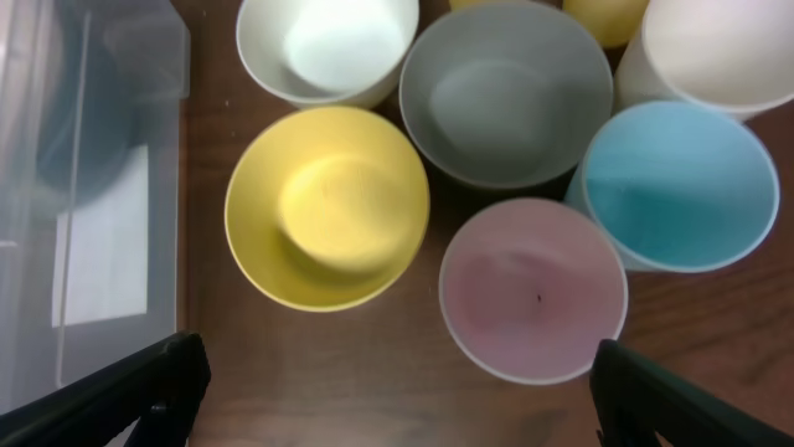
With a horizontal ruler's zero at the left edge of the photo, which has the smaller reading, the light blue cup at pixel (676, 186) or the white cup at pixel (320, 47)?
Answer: the white cup
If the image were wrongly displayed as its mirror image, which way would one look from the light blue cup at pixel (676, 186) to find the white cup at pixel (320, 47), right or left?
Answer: right
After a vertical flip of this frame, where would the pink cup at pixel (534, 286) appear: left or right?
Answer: right
